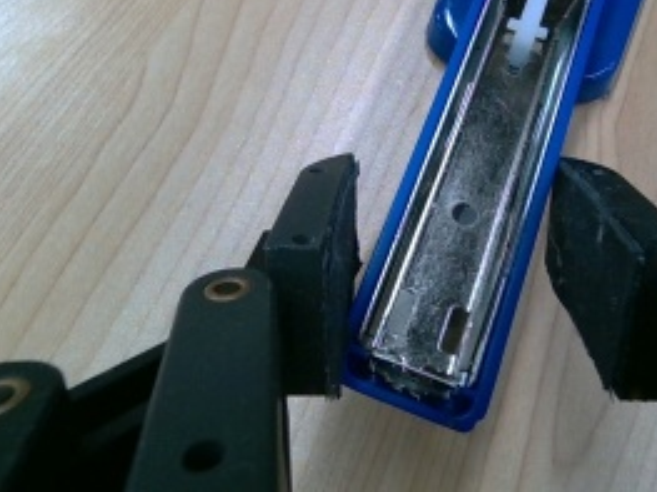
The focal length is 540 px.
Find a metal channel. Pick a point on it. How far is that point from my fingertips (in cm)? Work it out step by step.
Where the fingertips would meet: pixel (446, 228), depth: about 11.4 cm
Metal channel: pixel (440, 283), depth: about 9.7 cm
Ahead = object depth - fingertip depth = 9.7 - 11.4 = -1.7 cm
Right of the fingertips: about -0.2 cm
Down from the fingertips: about 0.9 cm
Straight-line distance = sqrt(ahead^2 + right^2 + down^2) = sqrt((-1.7)^2 + (-0.2)^2 + 0.9^2) = 1.9 cm
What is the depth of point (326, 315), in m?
0.075
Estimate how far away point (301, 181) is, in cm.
8.9
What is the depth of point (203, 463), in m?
0.048
